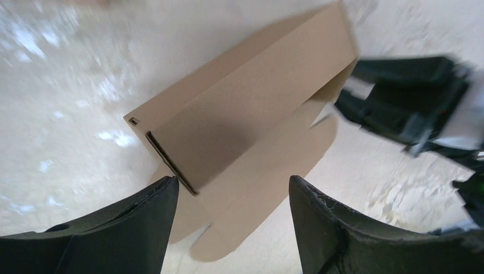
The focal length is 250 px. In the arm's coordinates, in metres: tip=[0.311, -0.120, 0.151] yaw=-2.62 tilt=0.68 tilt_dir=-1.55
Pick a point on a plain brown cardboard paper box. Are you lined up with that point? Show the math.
Plain brown cardboard paper box: at (227, 122)
Where the gripper would land if it went straight down: (193, 132)
Gap right in the picture ≈ 0.000 m
Gap up in the picture ≈ 0.034 m
Picture right, in the arm's axes = (cos(yaw), sin(yaw)) = (cos(-2.62), sin(-2.62)) = (-0.867, -0.498)
Picture up, in the arm's axes = (-sin(yaw), cos(yaw)) = (0.498, -0.867)
Move = gap right × picture right + gap up × picture up = 0.000 × (-0.867, -0.498) + 0.034 × (0.498, -0.867) = (0.017, -0.029) m
Target = tip + move = (0.311, -0.120) + (0.017, -0.029) = (0.328, -0.149) m
Length of the move = √(0.017² + (-0.029)²) = 0.034 m
Lined up (within 0.02 m)? 0.034 ≥ 0.02, so no
